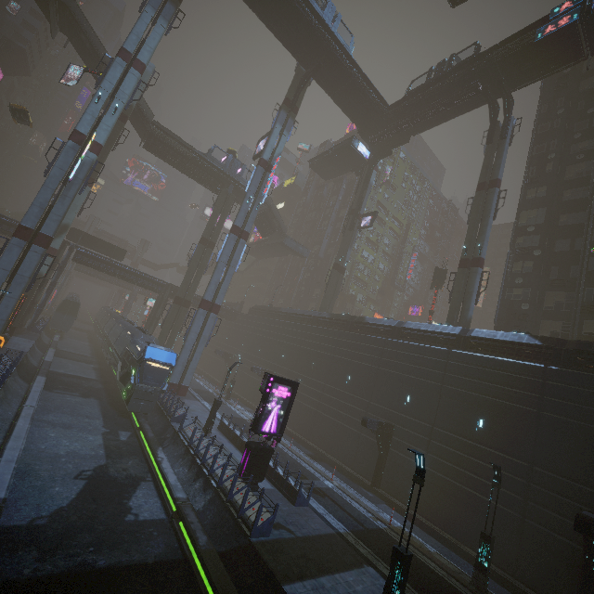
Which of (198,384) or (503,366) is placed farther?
(198,384)

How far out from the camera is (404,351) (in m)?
26.5

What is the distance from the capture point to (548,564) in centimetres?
1557

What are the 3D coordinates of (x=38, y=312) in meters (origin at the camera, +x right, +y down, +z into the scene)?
(-32.53, 1.93, 37.38)

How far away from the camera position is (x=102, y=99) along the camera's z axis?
25734mm

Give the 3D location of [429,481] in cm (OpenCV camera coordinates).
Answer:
(934, 1301, 2097)

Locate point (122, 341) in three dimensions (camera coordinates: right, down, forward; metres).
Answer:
(-20.25, 5.10, 34.38)

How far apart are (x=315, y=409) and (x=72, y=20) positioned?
51.6 metres

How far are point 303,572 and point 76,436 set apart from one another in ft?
49.0

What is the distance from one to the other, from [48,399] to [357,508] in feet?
74.4

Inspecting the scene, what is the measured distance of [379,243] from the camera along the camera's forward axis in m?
65.8

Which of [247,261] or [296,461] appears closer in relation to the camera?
[296,461]

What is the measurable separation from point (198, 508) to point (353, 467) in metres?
15.9

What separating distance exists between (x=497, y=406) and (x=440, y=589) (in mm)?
11158

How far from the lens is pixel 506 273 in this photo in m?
31.8

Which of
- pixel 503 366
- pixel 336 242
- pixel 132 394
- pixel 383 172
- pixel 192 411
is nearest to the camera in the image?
pixel 503 366

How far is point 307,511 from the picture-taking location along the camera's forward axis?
51.7ft

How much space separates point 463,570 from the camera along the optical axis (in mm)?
15250

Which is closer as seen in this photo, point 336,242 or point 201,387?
point 201,387

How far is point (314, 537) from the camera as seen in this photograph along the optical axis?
13.6m

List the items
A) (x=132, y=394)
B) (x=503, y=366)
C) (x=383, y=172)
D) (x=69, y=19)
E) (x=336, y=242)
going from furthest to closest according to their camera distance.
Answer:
(x=383, y=172) > (x=336, y=242) > (x=69, y=19) > (x=132, y=394) > (x=503, y=366)

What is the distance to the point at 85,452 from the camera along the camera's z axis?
16.2 metres

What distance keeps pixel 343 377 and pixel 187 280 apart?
24.6 m
